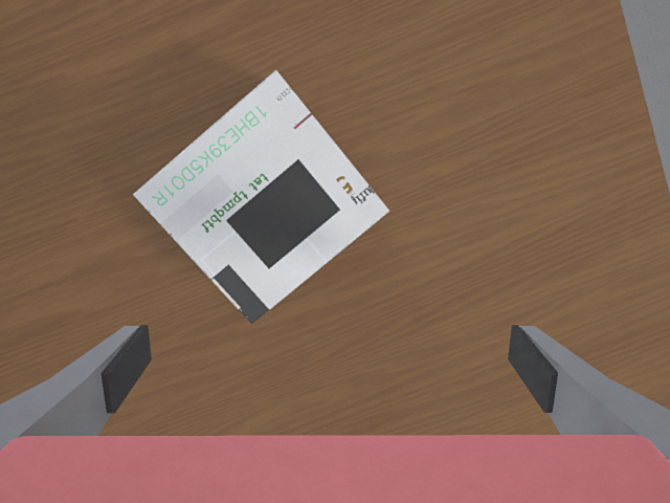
**Question:** Which one is less deep in the scene, the spot at pixel (204, 313) or the box at (262, 198)?
A) the box at (262, 198)
B) the spot at pixel (204, 313)
**Answer:** A) the box at (262, 198)

**Question:** Could you work out the distance between the spot at pixel (439, 257) and the spot at pixel (370, 239)?
A) 147 millimetres
B) 73 millimetres
C) 36 millimetres
**Answer:** C) 36 millimetres

**Question:** So how far away from us is the spot at pixel (439, 257) in this picture?
A) 2602 millimetres
B) 1206 millimetres
C) 559 millimetres
D) 259 millimetres
**Answer:** D) 259 millimetres

**Question:** From the spot at pixel (290, 150), how far is the box at (262, 198)?
A) 76 millimetres
B) 40 millimetres
C) 21 millimetres
**Answer:** C) 21 millimetres

**Question:** What is the distance between the camera and the spot at pixel (267, 93)?
A) 85 millimetres
B) 409 millimetres
C) 898 millimetres
D) 186 millimetres
**Answer:** D) 186 millimetres

**Question:** Distance, the spot at pixel (613, 200) to the spot at pixel (328, 154)?
A) 46 millimetres
B) 85 millimetres
C) 158 millimetres
**Answer:** C) 158 millimetres

**Question:** Is the spot at pixel (328, 154) set back farther from the camera than the spot at pixel (613, 200)?
A) Yes
B) No
**Answer:** B) No

